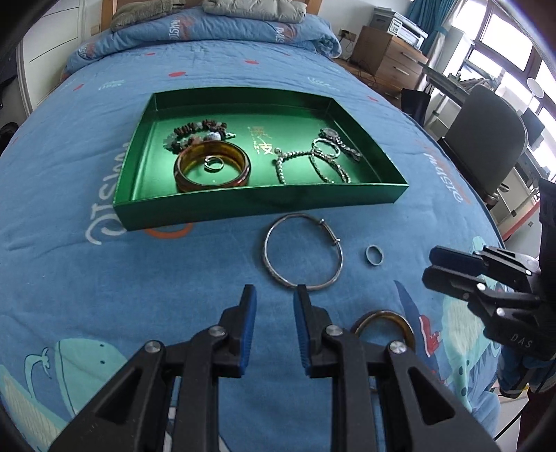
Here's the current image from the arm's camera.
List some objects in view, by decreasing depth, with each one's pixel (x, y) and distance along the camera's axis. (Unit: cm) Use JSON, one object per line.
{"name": "brown bead bracelet", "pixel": [217, 130], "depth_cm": 23.0}
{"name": "silver ring", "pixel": [209, 160], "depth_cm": 20.4}
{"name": "brown bangle", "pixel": [195, 154], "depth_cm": 19.8}
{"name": "silver ring", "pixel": [336, 241], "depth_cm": 18.4}
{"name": "green tray", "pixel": [146, 195], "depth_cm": 17.2}
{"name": "brown bangle", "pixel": [357, 328], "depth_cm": 14.7}

